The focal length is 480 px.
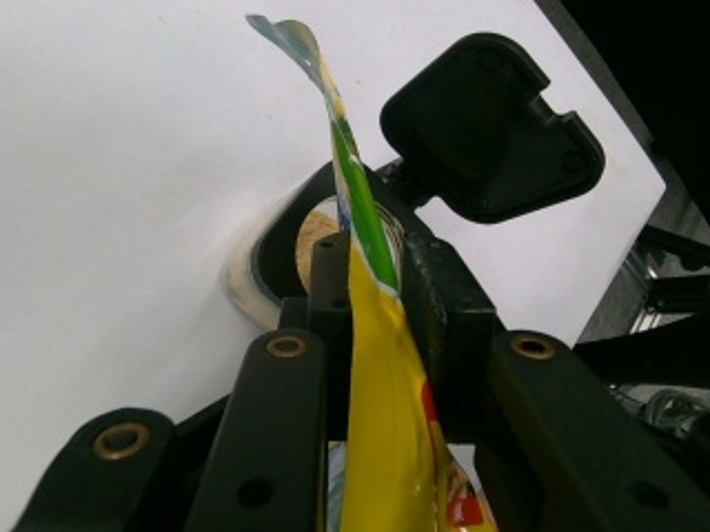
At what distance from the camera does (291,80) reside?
0.30 m

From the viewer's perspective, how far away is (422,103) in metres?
0.19

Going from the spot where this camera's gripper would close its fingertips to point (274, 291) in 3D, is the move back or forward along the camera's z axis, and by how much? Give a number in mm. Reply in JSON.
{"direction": "forward", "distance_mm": 88}

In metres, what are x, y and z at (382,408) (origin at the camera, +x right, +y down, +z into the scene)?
(0.004, 0.024, 0.080)

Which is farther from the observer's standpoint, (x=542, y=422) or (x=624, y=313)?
(x=624, y=313)

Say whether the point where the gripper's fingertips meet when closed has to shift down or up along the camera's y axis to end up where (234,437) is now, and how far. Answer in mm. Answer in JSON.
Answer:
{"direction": "down", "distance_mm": 19}

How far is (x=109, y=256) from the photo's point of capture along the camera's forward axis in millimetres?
241

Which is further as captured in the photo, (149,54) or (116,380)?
(149,54)

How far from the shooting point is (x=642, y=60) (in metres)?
1.15

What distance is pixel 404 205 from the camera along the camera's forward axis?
0.750 feet

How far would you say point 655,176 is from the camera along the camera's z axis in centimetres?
44.6

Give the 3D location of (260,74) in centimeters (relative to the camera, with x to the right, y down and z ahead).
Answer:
(-5.8, -11.6, 28.9)

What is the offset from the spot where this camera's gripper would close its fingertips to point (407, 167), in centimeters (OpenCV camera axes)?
(1.9, -4.7, 11.0)

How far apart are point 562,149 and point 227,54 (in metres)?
0.20

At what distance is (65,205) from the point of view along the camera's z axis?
0.23 m

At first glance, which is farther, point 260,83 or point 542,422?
point 260,83

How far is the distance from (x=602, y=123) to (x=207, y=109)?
0.33 metres

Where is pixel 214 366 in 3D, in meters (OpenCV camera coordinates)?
(-0.077, 0.055, 0.259)

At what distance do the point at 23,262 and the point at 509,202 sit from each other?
22.7 cm

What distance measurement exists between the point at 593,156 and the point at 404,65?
201 millimetres

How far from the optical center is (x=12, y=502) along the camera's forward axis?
0.693ft

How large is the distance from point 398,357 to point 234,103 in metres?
0.24

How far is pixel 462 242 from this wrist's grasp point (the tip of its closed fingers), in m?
0.24

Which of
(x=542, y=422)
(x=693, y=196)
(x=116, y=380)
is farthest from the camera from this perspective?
(x=693, y=196)

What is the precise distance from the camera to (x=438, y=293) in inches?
3.35

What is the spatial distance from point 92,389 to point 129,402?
0.76 inches

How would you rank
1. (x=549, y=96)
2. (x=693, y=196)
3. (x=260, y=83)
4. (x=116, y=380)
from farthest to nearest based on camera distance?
(x=693, y=196) → (x=549, y=96) → (x=260, y=83) → (x=116, y=380)
